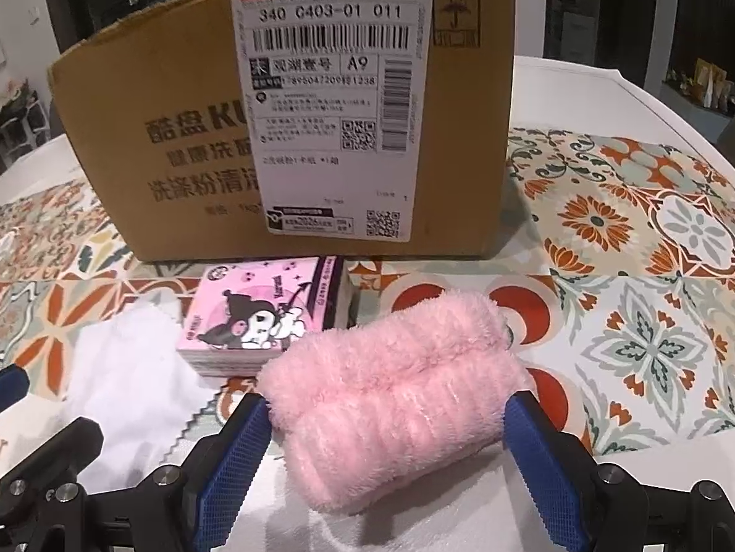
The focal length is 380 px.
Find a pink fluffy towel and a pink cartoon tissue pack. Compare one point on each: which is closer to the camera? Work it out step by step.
Pink fluffy towel: at (382, 402), depth ≈ 10.2 cm
Pink cartoon tissue pack: at (249, 310), depth ≈ 15.0 cm
Comparison: 10.2 < 15.0
Closer to the camera: pink fluffy towel
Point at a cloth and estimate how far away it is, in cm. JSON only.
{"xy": [128, 382], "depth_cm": 16.1}
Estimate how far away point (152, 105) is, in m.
0.133
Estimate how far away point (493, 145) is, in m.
0.145
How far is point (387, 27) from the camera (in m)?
0.110
